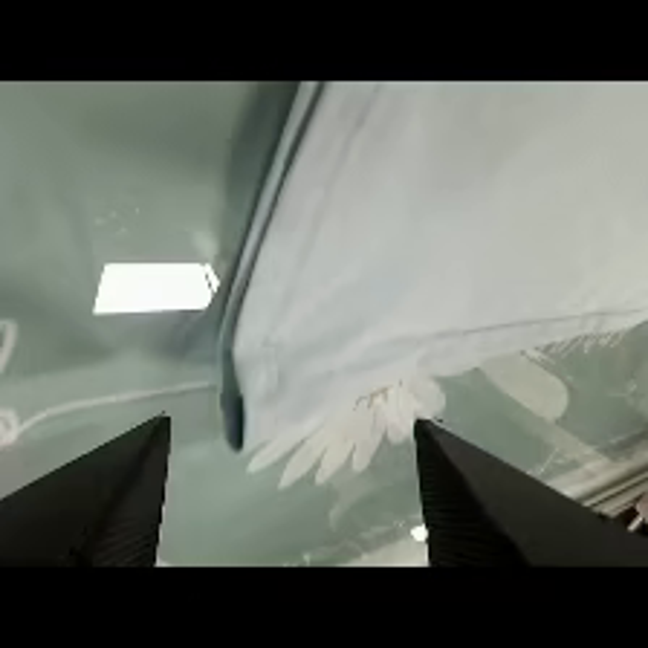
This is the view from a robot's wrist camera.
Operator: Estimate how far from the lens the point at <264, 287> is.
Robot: Around 18.7 centimeters.
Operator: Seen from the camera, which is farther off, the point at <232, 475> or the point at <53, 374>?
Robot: The point at <232, 475> is farther.
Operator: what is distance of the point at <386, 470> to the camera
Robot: 30.0 centimeters, roughly.
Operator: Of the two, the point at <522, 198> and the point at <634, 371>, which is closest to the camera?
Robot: Closer: the point at <522, 198>
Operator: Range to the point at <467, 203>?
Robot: Close to 21.8 centimeters.
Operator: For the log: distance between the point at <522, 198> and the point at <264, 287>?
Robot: Best guess: 10.2 centimeters.
